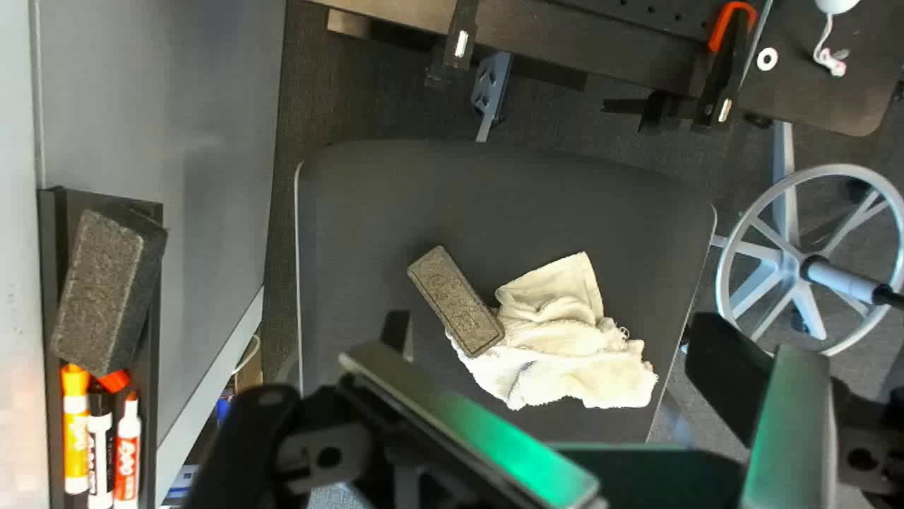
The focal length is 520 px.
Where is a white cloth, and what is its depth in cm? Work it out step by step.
Position in the image: (565, 353)
Endpoints: (508, 283), (589, 407)
Size in pixels = √((589 − 508)² + (407 − 283)²) = 148 px
True size ≈ 18.8 cm
Distance from the camera = focal length × true size ÷ size in pixels = 520 × 18.8 ÷ 148 = 66.1 cm
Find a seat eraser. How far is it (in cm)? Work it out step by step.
Position in the image: (458, 300)
Endpoints: (420, 257), (489, 347)
Size in pixels = √((489 − 420)² + (347 − 257)²) = 113 px
True size ≈ 13.3 cm
Distance from the camera = focal length × true size ÷ size in pixels = 520 × 13.3 ÷ 113 = 61.2 cm
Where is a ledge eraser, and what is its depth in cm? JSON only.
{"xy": [106, 290], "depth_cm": 37.7}
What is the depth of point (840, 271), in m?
1.179
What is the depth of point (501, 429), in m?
0.090
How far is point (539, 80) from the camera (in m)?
1.257
